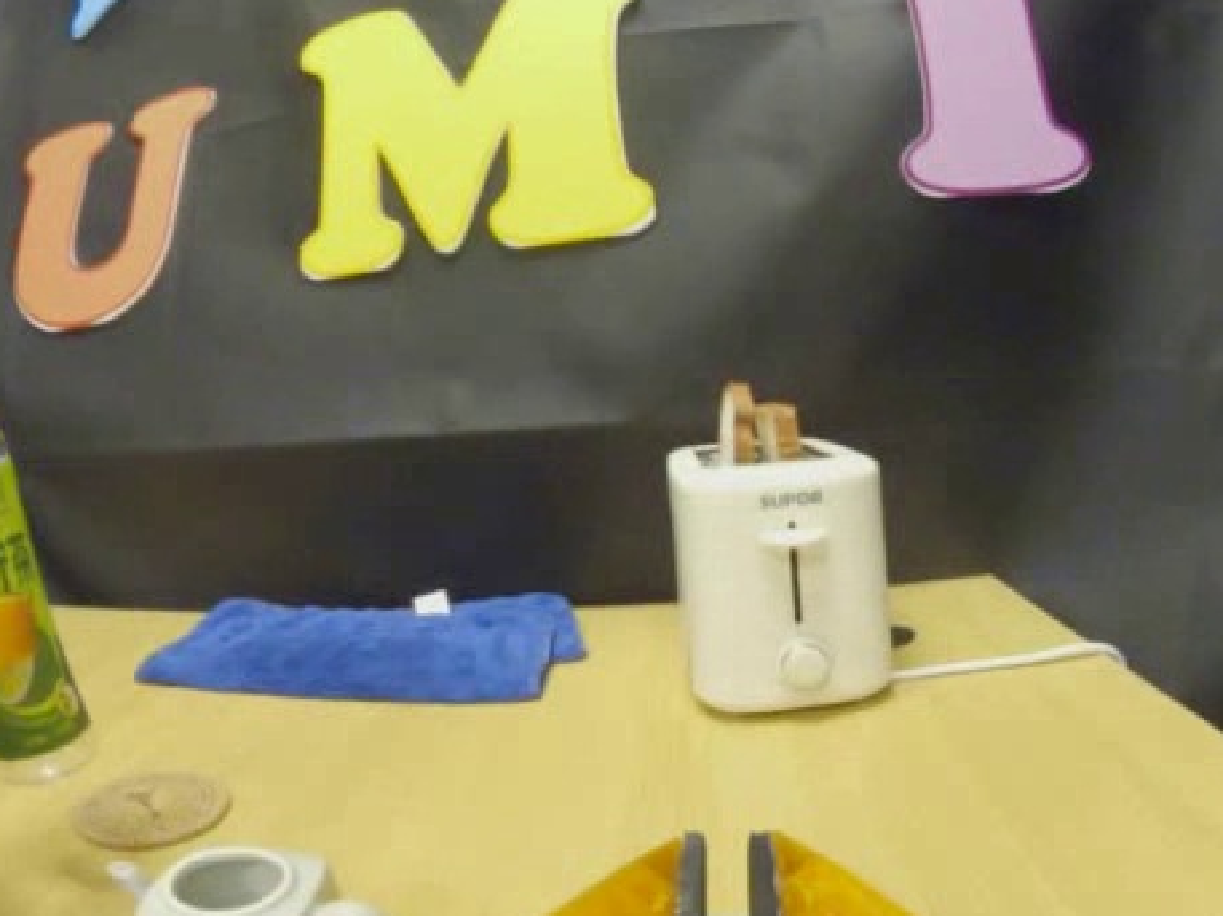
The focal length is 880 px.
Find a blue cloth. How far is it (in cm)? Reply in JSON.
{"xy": [477, 652], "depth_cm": 66.2}
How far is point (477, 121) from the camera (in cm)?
74.4
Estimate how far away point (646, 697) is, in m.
0.591
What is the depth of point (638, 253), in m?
0.744
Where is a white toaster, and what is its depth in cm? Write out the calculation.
Position in the image: (774, 518)
Edge pixels: (678, 582), (883, 566)
Span in pixels = √((883 − 678)² + (582 − 566)²) = 206 px
True span ≈ 12.4 cm
Depth = focal length × true span ÷ span in pixels = 880 × 12.4 ÷ 206 = 53.0 cm
